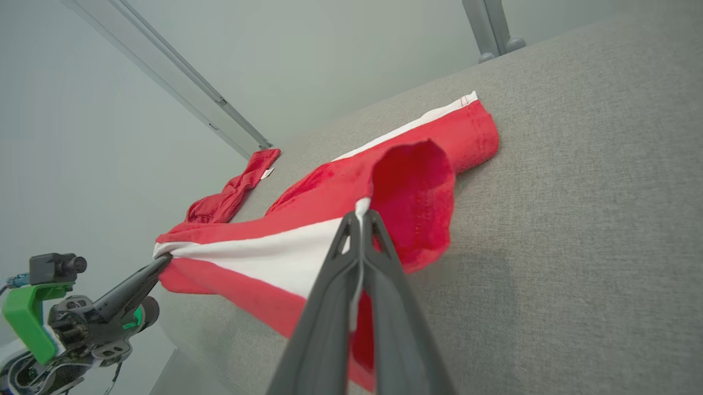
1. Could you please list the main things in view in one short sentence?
Fabric in red and white, a grey surface, pale walls, and robotic gripper parts are in view.
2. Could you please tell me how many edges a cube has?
Twelve edges
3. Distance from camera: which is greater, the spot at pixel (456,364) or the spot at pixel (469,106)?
spot at pixel (469,106)
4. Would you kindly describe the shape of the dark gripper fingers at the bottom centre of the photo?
Long and tapering to a narrow tip
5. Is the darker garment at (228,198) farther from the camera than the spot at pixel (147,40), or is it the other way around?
spot at pixel (147,40)
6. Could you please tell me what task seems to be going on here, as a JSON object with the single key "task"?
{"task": "handling a piece of fabric with two grippers, possibly to spread or fold it"}
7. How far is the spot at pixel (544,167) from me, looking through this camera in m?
0.205
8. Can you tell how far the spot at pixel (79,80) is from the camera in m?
0.808
